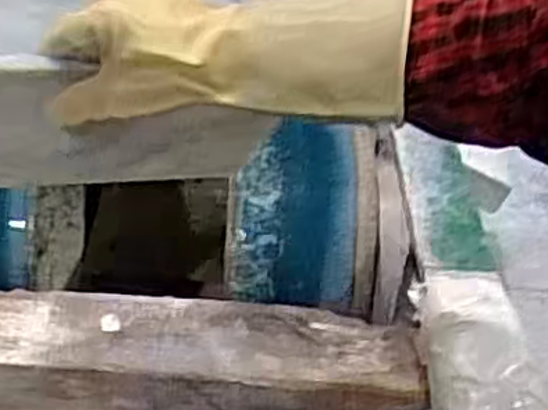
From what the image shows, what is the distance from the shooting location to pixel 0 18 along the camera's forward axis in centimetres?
110.4

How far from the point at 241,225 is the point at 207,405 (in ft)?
0.560

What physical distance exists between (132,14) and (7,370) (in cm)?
35.0

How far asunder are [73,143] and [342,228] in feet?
0.937

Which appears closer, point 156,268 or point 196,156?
point 196,156

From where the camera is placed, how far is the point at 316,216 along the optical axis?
80.2 cm

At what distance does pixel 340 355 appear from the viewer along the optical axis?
0.746 metres

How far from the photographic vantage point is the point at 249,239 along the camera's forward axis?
31.62 inches

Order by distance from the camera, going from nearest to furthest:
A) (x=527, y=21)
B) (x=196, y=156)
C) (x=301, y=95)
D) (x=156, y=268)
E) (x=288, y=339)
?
1. (x=527, y=21)
2. (x=301, y=95)
3. (x=196, y=156)
4. (x=288, y=339)
5. (x=156, y=268)

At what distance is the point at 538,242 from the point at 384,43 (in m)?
1.431

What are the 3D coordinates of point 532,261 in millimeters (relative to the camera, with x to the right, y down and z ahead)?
(506, 118, 1809)

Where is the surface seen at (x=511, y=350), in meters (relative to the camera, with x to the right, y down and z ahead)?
(0.168, 0.106, 0.642)

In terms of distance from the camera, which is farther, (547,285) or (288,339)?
(547,285)

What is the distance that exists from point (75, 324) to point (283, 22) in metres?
0.364

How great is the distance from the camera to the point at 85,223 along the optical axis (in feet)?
3.471

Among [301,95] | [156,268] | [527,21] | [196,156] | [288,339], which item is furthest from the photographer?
[156,268]

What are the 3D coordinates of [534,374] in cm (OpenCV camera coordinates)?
(18.0, 12.0, 62.9)

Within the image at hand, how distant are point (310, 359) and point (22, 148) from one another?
30.6cm

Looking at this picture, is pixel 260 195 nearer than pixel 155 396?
No

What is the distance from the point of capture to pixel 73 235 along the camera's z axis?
41.11 inches

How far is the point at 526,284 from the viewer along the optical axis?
1.778 metres

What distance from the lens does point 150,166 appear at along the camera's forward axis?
26.65 inches

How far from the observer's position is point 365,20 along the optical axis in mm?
497
